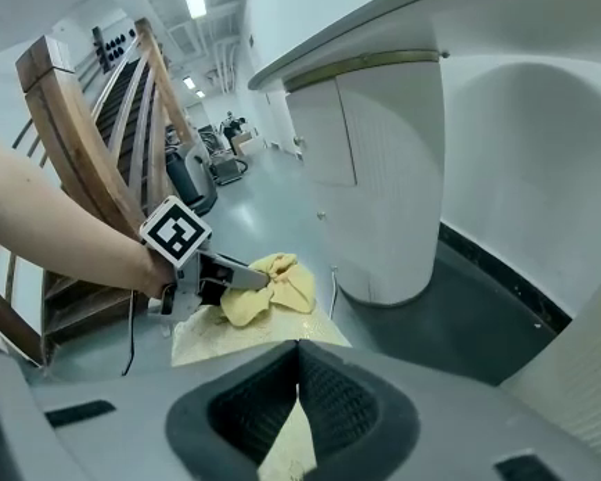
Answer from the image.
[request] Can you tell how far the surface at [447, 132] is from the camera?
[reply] ~62.2 centimeters
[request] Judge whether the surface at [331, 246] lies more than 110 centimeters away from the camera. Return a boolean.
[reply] false
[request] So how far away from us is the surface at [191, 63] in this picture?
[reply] ~322.0 centimeters
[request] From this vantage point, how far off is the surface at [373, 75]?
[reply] ~30.6 centimeters
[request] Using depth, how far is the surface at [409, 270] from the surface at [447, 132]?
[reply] ~53.1 centimeters
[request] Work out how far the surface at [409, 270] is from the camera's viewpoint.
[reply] ~60.2 centimeters
